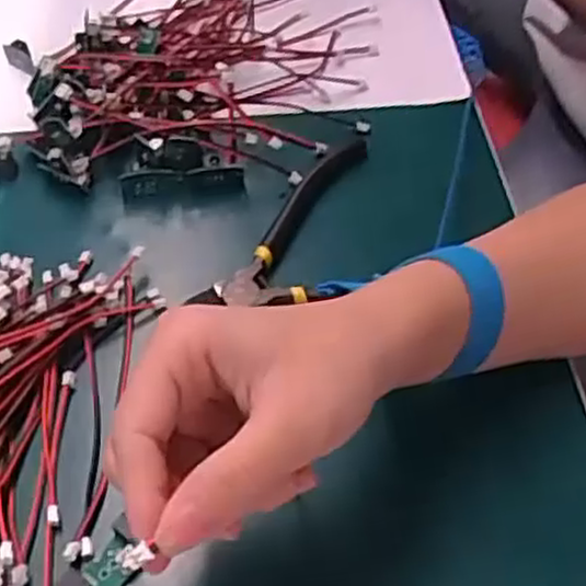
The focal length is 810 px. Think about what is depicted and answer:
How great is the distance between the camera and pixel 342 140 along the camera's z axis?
18.44 inches

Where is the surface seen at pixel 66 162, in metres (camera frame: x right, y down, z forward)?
(-0.125, -0.072, 0.434)

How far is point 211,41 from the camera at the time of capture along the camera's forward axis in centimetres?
50.5

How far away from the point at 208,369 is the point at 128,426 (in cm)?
2.9

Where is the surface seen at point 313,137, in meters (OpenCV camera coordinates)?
(0.010, -0.089, 0.465)

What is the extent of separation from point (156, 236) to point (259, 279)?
0.238 feet

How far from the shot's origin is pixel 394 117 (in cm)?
48.6

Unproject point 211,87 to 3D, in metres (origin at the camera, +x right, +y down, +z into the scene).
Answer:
(-0.049, -0.123, 0.479)

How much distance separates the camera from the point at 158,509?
0.22 meters

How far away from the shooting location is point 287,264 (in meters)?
0.41

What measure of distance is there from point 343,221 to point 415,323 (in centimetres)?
16.7

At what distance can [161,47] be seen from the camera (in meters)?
0.47

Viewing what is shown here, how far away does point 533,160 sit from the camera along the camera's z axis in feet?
2.36

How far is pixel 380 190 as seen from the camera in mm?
447

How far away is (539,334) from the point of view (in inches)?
13.67

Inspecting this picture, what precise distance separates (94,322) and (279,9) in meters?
0.29
